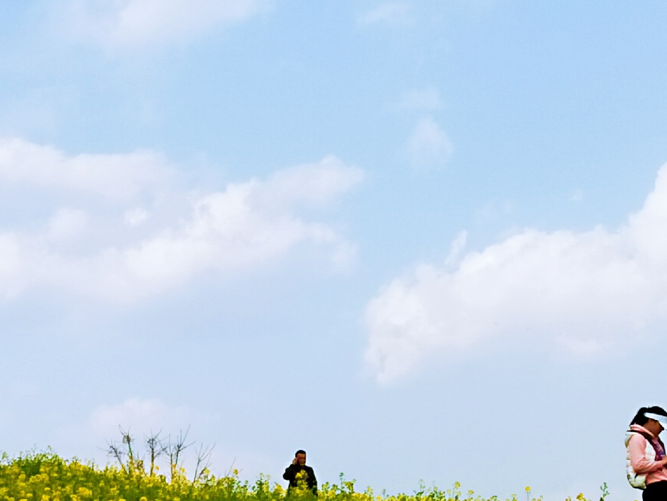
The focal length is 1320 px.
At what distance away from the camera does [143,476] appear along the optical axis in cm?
2549

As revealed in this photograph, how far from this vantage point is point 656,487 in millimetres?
22638

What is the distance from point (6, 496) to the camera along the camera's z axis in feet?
71.3

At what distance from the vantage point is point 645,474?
73.6ft

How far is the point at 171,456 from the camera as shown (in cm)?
4744
